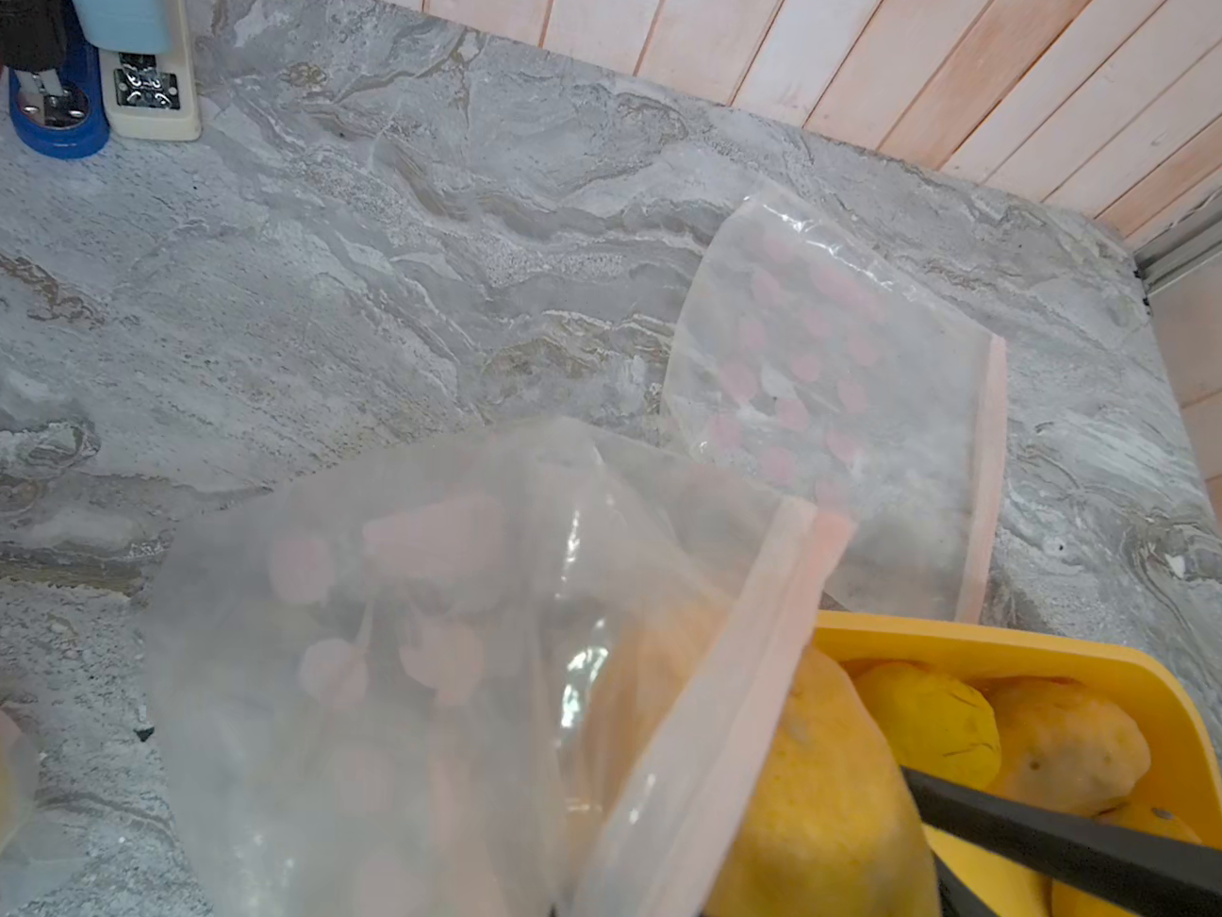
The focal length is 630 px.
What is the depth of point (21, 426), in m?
0.26
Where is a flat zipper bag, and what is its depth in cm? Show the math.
Pixel: (829, 377)
Endpoints: (681, 307), (997, 523)
Size in the image = √((997 - 681)² + (523 - 307)²) = 383 px
Actual size ≈ 24.6 cm
Depth = focal length × actual size / size in the image = 630 × 24.6 / 383 = 40.5 cm
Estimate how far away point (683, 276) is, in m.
0.40
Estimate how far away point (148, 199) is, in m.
0.30
